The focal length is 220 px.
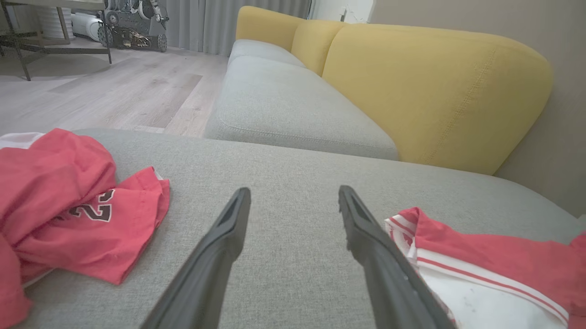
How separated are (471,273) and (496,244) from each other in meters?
0.063

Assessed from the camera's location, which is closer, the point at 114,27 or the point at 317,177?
the point at 317,177

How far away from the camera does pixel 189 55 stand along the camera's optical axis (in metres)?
2.737

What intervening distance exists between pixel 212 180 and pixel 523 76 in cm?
75.6

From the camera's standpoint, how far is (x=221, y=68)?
253.0 centimetres

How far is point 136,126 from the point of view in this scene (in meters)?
1.080

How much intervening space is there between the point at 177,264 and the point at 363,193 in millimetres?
242

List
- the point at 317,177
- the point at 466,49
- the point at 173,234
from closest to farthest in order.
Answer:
1. the point at 173,234
2. the point at 317,177
3. the point at 466,49

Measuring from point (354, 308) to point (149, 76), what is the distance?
215.2 cm

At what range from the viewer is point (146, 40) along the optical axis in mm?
2474

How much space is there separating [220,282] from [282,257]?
145 millimetres

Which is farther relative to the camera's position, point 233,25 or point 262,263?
point 233,25

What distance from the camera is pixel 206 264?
68mm

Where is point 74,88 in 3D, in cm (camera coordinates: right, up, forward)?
(-131.8, 52.2, 128.7)

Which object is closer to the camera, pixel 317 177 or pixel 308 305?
pixel 308 305

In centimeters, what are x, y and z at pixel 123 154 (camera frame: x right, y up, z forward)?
(-22.9, 2.7, 29.7)

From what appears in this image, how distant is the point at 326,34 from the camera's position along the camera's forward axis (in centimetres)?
148.6

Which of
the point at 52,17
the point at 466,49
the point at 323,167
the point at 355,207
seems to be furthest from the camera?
the point at 52,17

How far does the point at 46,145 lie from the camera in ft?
0.787

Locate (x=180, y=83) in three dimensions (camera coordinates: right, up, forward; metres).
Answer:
(-0.907, 0.737, 1.784)

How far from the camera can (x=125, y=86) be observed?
1481mm

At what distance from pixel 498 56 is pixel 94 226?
0.803 meters

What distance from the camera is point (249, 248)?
0.684 ft
